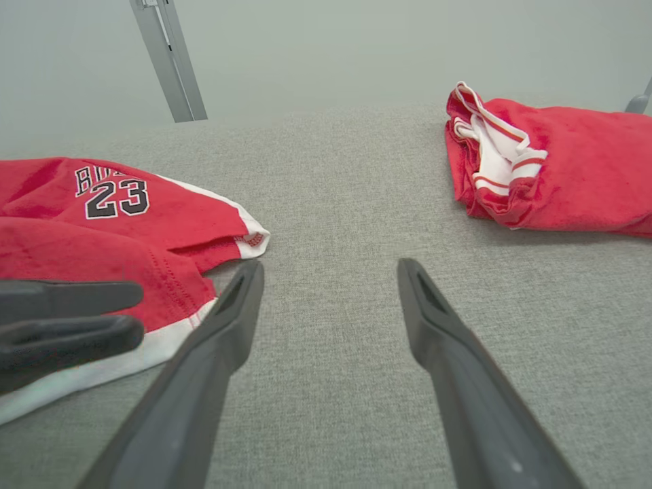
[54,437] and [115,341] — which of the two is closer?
[115,341]

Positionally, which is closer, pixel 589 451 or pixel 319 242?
pixel 589 451

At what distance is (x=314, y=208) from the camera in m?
0.24

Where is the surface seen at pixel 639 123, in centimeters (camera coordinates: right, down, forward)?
(25.7, -10.0, 27.1)

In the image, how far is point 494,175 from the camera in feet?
0.75

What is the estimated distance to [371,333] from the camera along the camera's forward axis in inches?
6.87

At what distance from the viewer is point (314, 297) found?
19.1 centimetres

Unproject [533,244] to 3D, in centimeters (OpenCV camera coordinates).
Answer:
(13.0, 0.0, 21.1)

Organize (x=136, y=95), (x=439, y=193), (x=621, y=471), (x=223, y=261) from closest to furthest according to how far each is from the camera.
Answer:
(x=621, y=471), (x=223, y=261), (x=439, y=193), (x=136, y=95)

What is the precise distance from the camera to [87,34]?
0.60 meters

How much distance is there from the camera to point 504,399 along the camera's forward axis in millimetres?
62

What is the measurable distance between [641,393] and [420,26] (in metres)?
0.66

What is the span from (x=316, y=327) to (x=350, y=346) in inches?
0.80

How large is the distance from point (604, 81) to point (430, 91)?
0.36 metres

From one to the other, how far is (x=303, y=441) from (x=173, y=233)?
0.14 metres

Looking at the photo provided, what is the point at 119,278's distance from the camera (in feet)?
0.57

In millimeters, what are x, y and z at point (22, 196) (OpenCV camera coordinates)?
(-186, -29, 197)

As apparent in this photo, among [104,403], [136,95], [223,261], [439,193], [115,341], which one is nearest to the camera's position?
[115,341]

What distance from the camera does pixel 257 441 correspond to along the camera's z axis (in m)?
0.14

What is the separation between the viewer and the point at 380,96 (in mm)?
696

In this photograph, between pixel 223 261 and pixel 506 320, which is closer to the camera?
pixel 506 320

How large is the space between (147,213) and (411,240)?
0.17m

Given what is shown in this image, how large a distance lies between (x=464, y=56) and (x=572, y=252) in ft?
1.95
